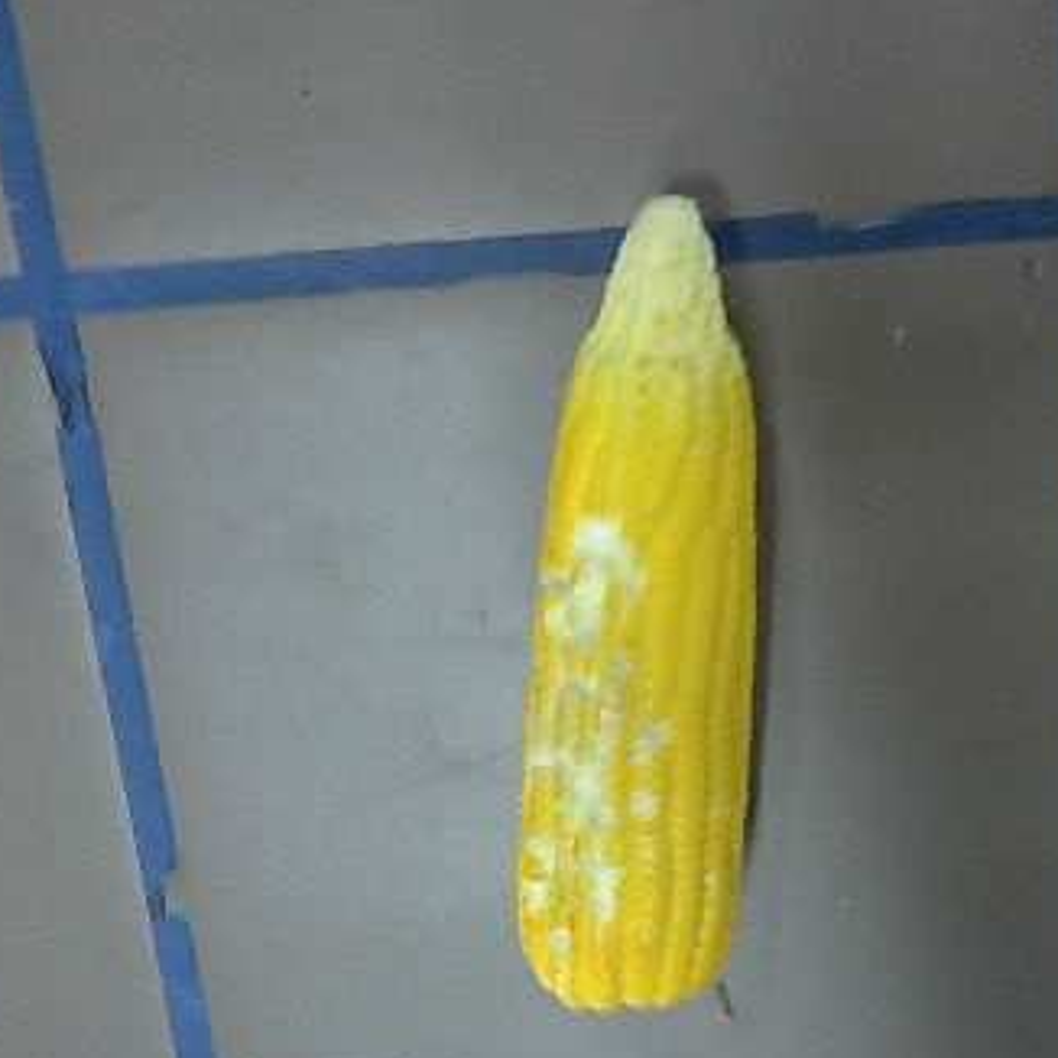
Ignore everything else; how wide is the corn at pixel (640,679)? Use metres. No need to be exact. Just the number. 0.05
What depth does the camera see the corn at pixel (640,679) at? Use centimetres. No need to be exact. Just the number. 32
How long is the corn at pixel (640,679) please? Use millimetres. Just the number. 180
